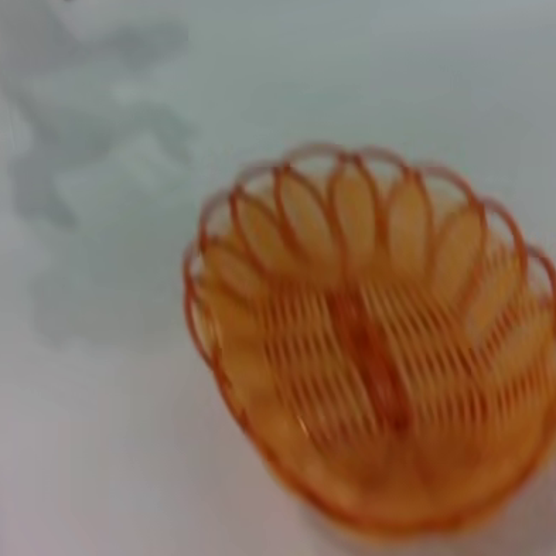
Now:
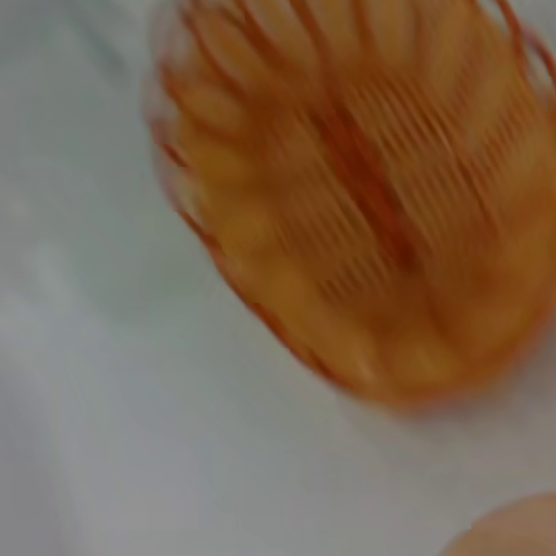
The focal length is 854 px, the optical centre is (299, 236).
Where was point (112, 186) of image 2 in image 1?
[132, 364]
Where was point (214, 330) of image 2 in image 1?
[205, 510]
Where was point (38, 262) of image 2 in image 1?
[46, 425]
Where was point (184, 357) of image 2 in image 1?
[170, 533]
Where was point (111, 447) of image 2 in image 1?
out of view
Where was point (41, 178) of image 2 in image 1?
[67, 350]
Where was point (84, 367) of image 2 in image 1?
[67, 531]
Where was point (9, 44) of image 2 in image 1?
[65, 237]
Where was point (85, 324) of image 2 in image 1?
[78, 489]
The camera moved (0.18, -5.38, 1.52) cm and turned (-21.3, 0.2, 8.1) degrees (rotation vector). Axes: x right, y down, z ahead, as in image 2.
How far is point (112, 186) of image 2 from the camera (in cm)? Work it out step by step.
Same point in image 1: (132, 364)
Lens distortion: small
Corrected for the turn = (132, 364) rotated by (21.3, -0.2, -8.1) degrees = (124, 67)
Parallax in y = 67 − 186 = -119 px
Pixels from centre = 67 − 236 = -169 px
Depth = (focal length × move down − pixels from centre × move ahead) ÷ parallax = (854 × (-5.38) − (-169) × 1.52) ÷ (-119) = (-4594.52 − (-256.88)) ÷ (-119) = -4337.64 ÷ (-119) = 36.5 cm
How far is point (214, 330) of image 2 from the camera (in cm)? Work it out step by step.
Same point in image 1: (205, 510)
Lens distortion: small
Corrected for the turn = (205, 510) rotated by (21.3, -0.2, -8.1) degrees = (222, 195)
Parallax in y = 195 − 330 = -135 px
Pixels from centre = 195 − 236 = -41 px
Depth = (focal length × move down − pixels from centre × move ahead) ÷ parallax = (854 × (-5.38) − (-41) × 1.52) ÷ (-135) = (-4594.52 − (-62.32)) ÷ (-135) = -4532.2 ÷ (-135) = 33.6 cm
